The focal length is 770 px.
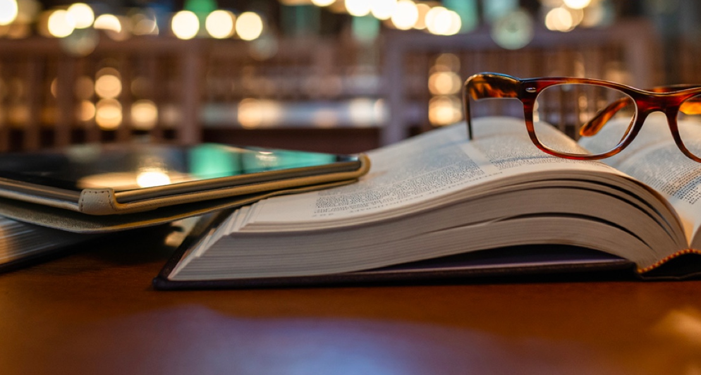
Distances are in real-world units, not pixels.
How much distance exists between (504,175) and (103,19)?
7.39 metres

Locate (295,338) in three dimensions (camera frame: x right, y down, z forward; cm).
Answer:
(-2, 6, 31)

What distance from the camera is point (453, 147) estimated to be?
0.52 meters

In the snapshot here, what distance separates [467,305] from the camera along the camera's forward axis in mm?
357

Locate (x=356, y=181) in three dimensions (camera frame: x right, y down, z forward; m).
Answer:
(0.00, 0.00, 0.50)

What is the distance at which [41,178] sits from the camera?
0.43 m

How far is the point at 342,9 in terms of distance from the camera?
29.1ft

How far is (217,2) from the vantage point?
10.6 m

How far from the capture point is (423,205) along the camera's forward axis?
382 mm

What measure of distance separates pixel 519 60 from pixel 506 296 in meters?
1.09

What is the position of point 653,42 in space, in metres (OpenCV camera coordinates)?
(0.52, -0.25, 1.33)

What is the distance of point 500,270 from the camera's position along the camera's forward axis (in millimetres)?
386

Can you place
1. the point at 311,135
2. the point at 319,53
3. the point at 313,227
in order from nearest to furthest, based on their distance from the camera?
the point at 313,227, the point at 311,135, the point at 319,53

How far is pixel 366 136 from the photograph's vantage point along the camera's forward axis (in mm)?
1622

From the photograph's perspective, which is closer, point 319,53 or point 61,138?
point 61,138

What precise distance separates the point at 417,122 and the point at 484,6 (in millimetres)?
9075

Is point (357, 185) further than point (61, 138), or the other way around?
point (61, 138)

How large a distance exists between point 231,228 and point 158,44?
1078 mm

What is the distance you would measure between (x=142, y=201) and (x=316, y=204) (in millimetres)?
93

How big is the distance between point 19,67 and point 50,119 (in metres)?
1.52

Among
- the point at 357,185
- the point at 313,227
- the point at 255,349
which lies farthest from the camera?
the point at 357,185

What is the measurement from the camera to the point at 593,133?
2.05 feet

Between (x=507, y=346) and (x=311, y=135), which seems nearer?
(x=507, y=346)
